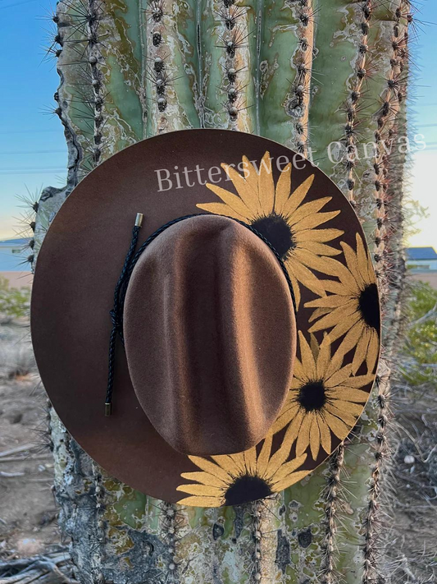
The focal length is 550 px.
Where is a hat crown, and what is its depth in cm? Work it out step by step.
Location: (209, 335)
Endpoints: (202, 215), (216, 453)
Apparent size = sqrt((216 - 202)^2 + (453 - 215)^2) = 238 px
True size ≈ 21.7 cm
Depth = focal length * true size / apparent size = 550 * 21.7 / 238 = 50.1 cm
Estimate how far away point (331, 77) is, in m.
0.64
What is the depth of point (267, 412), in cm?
52.3
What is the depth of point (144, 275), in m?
0.51
